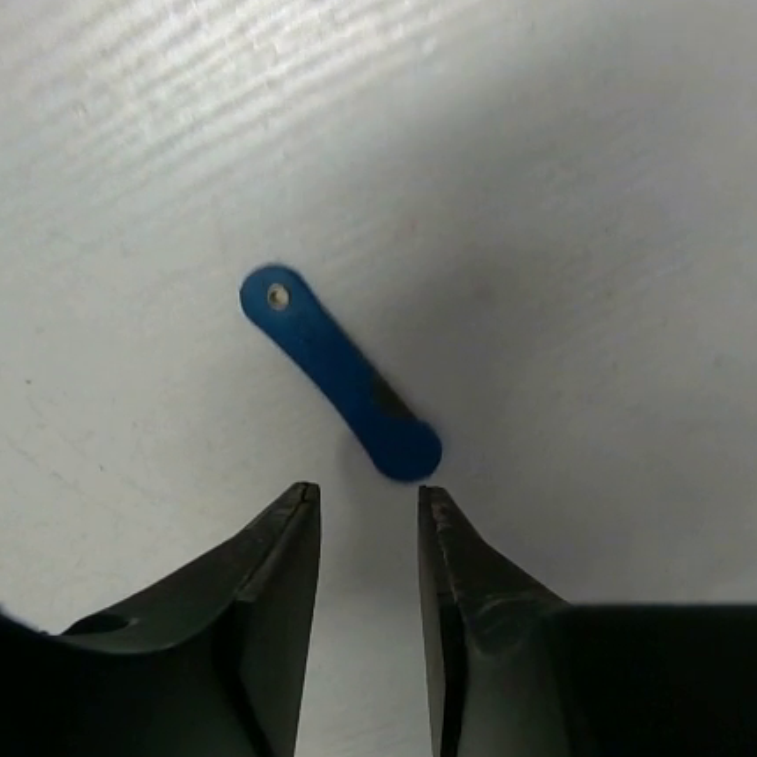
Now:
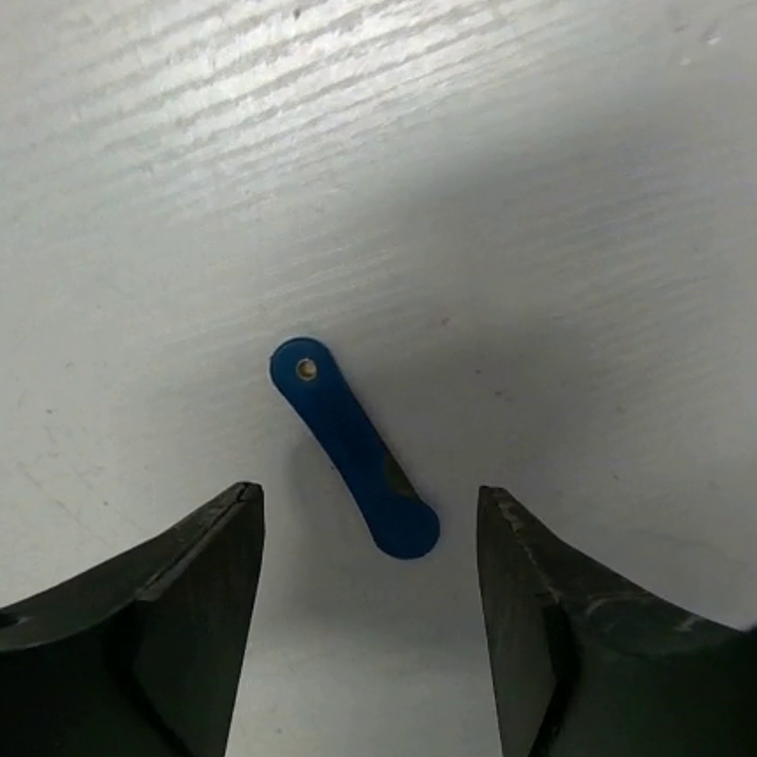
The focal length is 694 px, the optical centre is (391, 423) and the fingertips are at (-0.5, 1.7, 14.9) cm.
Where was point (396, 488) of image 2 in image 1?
[389, 410]
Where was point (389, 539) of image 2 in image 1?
[390, 463]
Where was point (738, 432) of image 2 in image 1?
[739, 306]
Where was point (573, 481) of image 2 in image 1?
[570, 378]
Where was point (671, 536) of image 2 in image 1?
[680, 422]
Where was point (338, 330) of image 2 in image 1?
[306, 250]
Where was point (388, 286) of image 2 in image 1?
[355, 203]
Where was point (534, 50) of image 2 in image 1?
out of view
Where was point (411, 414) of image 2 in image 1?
[393, 329]
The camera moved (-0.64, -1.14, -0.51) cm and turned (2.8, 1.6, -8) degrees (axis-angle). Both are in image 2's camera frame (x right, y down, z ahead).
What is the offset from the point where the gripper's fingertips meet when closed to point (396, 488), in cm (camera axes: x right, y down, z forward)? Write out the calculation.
In image 1: (389, 410)
Lens distortion: small
With the camera's turn undone = (389, 410) rotated by (-2.8, -1.6, 8) degrees = (369, 442)
Disparity in y = 442 - 488 = -46 px
Pixels from centre = 442 - 423 = 19 px
Depth = (focal length · move down - pixels from centre · move ahead) / disparity = (694 · (-1.14) - 19 · (-0.51)) / (-46) = (-791.16 - (-9.69)) / (-46) = -781.47 / (-46) = 17.0 cm
Right of the camera = (x - centre x) · depth / focal length = (396 - 391) · 17.0 / 694 = 0.1 cm
Down from the camera = (y - centre y) · depth / focal length = (488 - 423) · 17.0 / 694 = 1.6 cm
From the fingertips = (right, down, depth) - fingertips = (0.1, 1.6, 17.0) - (-0.5, 1.7, 14.9) = (0.6, -0.1, 2.1) cm
Between the fingers? maybe
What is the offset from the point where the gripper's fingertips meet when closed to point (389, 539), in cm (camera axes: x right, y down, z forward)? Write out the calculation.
In image 1: (390, 463)
Lens distortion: small
With the camera's turn undone = (390, 463) rotated by (-2.8, -1.6, 8) degrees = (363, 495)
Disparity in y = 495 - 539 = -44 px
Pixels from centre = 495 - 423 = 72 px
Depth = (focal length · move down - pixels from centre · move ahead) / disparity = (694 · (-1.14) - 72 · (-0.51)) / (-44) = (-791.16 - (-36.72)) / (-44) = -754.44 / (-44) = 17.1 cm
Right of the camera = (x - centre x) · depth / focal length = (389 - 391) · 17.1 / 694 = 0.0 cm
Down from the camera = (y - centre y) · depth / focal length = (539 - 423) · 17.1 / 694 = 2.9 cm
From the fingertips = (right, down, depth) - fingertips = (0.0, 2.9, 17.1) - (-0.5, 1.7, 14.9) = (0.5, 1.2, 2.2) cm
Between the fingers? no
